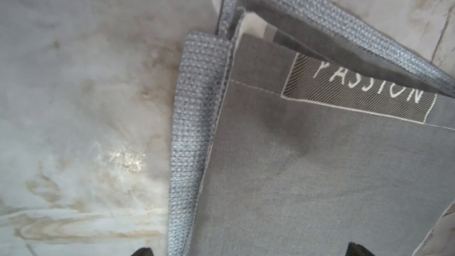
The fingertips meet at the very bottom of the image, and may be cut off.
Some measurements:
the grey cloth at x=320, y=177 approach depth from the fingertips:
4.6 cm
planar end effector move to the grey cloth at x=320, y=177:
right 4.6 cm / up 0.6 cm
